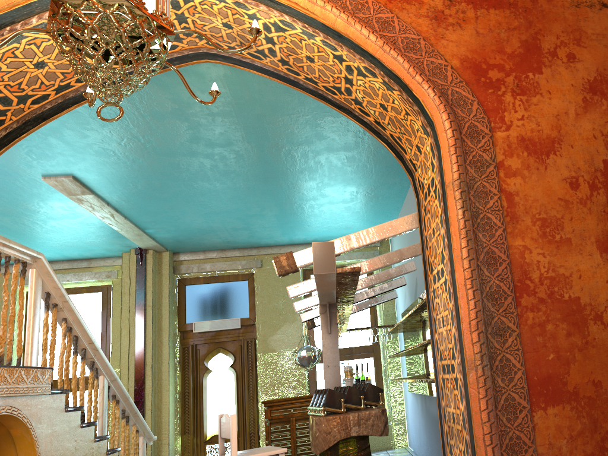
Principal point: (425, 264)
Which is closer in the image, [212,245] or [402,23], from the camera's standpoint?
[402,23]

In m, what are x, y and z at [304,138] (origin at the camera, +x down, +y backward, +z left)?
(-1.54, -6.19, 1.52)

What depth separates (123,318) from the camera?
31.8ft

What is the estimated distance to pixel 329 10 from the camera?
134 inches

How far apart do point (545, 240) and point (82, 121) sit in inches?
195

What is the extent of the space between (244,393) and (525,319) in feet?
28.1

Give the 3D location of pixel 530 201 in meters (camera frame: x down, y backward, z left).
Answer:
(-0.42, -3.42, -0.70)

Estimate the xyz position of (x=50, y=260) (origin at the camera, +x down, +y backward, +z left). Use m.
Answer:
(-0.08, -9.86, 7.31)

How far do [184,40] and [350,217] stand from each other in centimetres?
545

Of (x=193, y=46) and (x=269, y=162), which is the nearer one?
(x=193, y=46)

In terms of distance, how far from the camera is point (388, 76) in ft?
11.8

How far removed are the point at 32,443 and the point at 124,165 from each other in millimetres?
3328

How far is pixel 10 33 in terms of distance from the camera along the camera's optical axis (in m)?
3.29

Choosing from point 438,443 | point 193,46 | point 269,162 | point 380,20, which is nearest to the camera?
point 380,20

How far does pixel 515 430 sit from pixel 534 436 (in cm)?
14

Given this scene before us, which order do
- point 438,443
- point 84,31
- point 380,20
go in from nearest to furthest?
1. point 84,31
2. point 380,20
3. point 438,443

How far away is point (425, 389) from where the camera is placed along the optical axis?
770 cm

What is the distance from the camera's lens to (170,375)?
9.68m

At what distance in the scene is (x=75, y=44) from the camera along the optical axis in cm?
208

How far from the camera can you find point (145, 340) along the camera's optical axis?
9.44 metres

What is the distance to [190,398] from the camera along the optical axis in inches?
394

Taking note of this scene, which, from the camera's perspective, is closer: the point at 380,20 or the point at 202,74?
the point at 380,20

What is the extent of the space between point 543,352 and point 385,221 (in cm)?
706
